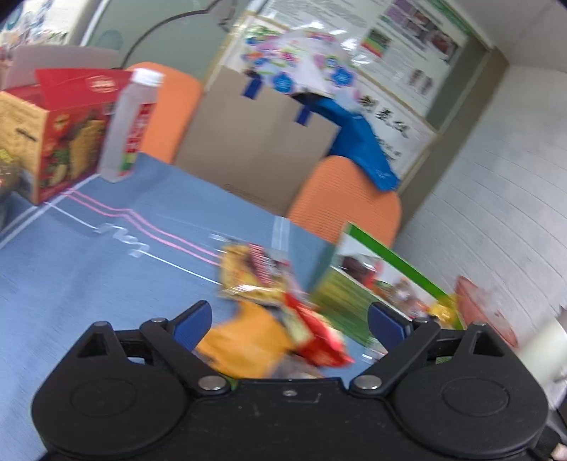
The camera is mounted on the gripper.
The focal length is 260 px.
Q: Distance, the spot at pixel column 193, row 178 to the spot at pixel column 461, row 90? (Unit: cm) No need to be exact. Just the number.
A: 115
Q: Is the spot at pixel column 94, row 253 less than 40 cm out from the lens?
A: Yes
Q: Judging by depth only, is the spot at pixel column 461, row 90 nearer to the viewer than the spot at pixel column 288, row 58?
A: No
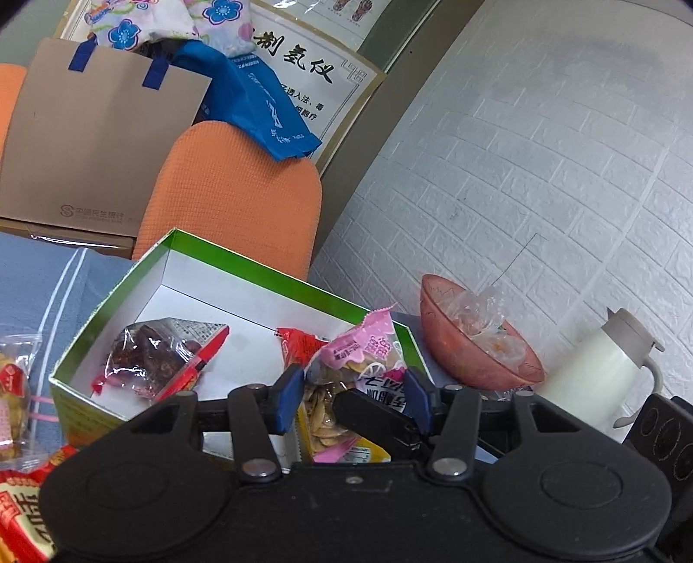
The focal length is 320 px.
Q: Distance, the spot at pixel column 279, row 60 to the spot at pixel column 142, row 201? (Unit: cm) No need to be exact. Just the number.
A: 50
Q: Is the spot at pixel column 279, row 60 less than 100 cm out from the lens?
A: Yes
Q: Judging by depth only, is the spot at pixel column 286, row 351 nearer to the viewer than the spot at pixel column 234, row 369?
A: No
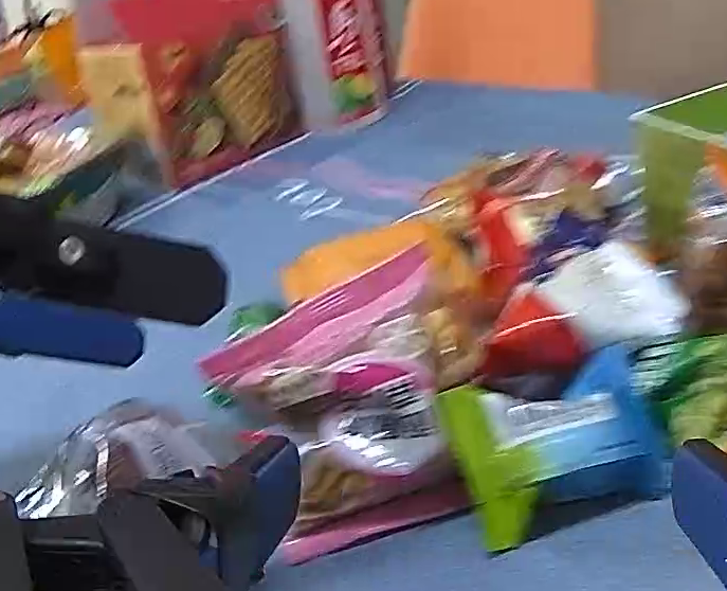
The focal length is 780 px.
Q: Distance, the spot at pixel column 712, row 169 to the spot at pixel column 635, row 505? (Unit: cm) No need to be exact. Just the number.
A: 12
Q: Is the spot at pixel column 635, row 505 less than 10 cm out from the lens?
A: No
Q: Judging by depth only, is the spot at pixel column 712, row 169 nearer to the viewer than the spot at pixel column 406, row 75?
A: Yes
